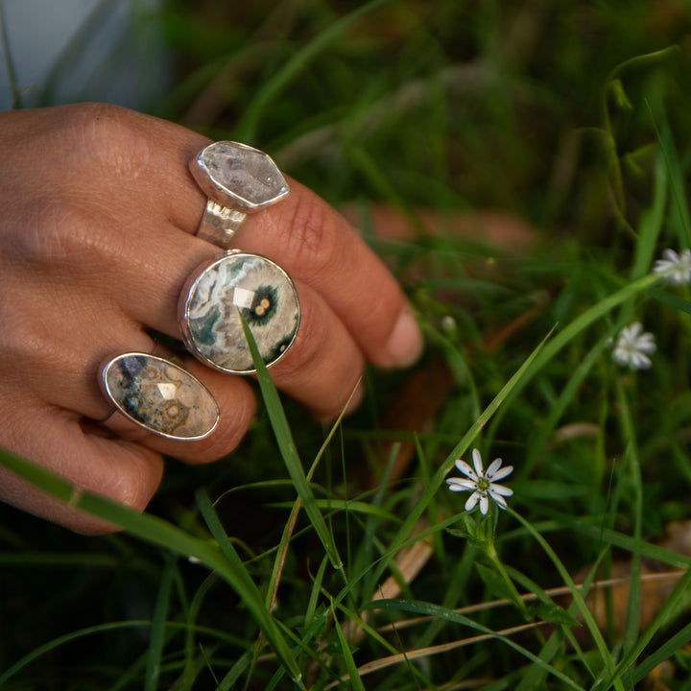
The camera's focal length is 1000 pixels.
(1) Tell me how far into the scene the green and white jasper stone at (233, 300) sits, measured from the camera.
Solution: I'd estimate 20.1 cm.
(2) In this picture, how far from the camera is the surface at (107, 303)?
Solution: I'd say 21.0 cm.
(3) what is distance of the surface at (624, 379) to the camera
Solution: Somewhere near 23.8 cm.
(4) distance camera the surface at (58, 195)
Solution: Approximately 20.7 cm.
